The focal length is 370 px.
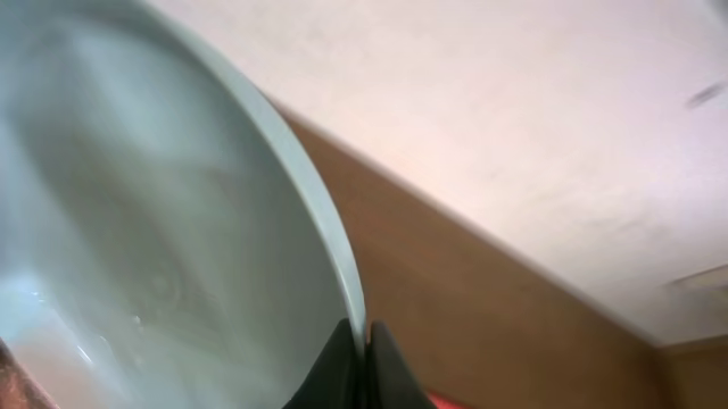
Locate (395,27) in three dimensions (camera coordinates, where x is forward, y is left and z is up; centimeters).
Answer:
(42.3, -4.0, 20.2)

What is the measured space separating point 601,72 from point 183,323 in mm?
480

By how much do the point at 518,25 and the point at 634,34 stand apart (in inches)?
4.58

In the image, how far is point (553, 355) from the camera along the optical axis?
593mm

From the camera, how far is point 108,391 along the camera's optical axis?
0.495 feet

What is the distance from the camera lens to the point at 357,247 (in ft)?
1.56

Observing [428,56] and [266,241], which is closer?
[266,241]

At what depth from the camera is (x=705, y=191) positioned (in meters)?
0.50

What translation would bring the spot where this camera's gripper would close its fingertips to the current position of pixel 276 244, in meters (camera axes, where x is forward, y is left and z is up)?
(0.006, 0.023, 0.023)

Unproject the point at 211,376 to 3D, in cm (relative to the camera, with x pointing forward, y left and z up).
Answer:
(12.7, 5.2, -6.0)

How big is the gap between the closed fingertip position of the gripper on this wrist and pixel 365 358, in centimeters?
1.7

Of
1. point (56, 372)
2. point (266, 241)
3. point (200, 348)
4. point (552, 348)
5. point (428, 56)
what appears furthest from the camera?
point (552, 348)

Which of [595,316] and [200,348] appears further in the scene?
[595,316]

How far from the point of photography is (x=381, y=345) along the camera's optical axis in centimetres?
7.6

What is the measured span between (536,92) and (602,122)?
3.77 inches

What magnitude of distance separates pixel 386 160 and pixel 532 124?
0.21 meters

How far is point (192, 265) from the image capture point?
11.3cm

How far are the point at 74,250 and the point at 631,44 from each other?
1.645ft

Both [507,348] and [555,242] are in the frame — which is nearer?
[507,348]

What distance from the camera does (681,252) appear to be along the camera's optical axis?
1.964ft

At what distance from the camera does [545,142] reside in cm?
49.5

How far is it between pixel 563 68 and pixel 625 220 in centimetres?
29.7

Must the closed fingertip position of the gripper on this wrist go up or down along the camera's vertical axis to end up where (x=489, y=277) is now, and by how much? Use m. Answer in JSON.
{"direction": "down", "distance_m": 0.087}

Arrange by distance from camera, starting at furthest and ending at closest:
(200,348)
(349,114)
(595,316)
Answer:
1. (595,316)
2. (349,114)
3. (200,348)

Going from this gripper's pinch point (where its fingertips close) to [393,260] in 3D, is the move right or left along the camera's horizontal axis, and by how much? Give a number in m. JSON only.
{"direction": "right", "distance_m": 0.044}

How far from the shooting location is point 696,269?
2.038 feet

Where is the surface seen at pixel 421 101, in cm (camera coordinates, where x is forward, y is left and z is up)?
(48.7, -8.0, 13.4)
